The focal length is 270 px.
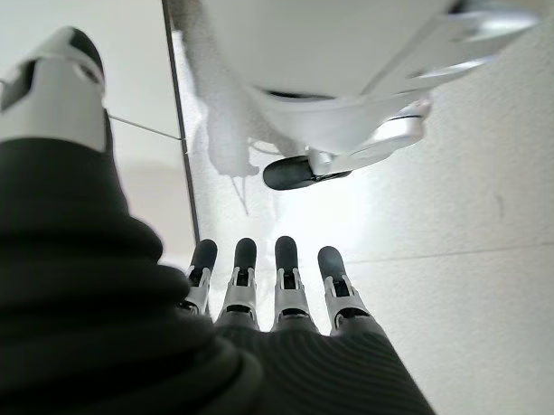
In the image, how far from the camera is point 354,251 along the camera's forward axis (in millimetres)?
527

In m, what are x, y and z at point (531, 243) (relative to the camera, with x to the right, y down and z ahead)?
(0.469, 0.067, 0.527)

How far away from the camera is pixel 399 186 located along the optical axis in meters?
0.53

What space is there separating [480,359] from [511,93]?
49.7cm

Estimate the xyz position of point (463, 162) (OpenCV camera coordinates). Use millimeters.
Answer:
(339, -83, 522)

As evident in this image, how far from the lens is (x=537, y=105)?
1.683 ft

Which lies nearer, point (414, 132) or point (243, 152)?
point (414, 132)

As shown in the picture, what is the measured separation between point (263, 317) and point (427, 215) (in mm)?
369

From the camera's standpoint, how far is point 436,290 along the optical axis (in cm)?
53.4

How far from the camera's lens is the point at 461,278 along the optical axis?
0.53 m

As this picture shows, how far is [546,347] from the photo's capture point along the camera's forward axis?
533mm

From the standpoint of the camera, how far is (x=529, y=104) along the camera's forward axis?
20.20 inches

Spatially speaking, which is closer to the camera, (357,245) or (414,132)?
(414,132)

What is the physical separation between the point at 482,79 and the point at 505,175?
18.0 centimetres

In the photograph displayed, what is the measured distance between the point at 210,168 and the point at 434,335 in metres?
0.54

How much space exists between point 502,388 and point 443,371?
0.401ft

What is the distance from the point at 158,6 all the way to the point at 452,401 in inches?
34.77

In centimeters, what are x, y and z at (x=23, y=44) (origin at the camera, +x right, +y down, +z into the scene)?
(-18.1, -11.7, 17.2)

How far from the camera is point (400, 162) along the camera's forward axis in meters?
0.52

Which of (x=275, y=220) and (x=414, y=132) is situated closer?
(x=414, y=132)

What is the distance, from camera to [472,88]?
51.5 centimetres
